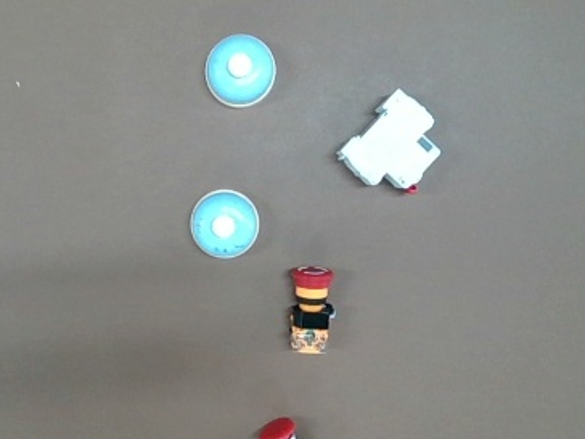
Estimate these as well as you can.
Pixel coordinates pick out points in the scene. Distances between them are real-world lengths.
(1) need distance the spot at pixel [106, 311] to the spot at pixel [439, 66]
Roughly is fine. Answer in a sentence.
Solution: Between the spot at pixel [106, 311] and the spot at pixel [439, 66], the distance is 38 centimetres.
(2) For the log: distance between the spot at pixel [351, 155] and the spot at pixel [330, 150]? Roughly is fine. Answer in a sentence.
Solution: Between the spot at pixel [351, 155] and the spot at pixel [330, 150], the distance is 4 centimetres.
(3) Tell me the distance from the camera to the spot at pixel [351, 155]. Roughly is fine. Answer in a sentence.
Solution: From the lens, the spot at pixel [351, 155] is about 56 centimetres away.
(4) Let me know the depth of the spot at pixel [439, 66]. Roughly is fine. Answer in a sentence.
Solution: The range from the camera to the spot at pixel [439, 66] is 59 centimetres.
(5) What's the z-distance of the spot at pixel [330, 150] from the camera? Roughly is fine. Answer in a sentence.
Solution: From the viewpoint of this photo, the spot at pixel [330, 150] is 59 centimetres away.
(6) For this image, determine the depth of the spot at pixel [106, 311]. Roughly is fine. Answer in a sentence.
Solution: From the viewpoint of this photo, the spot at pixel [106, 311] is 58 centimetres away.
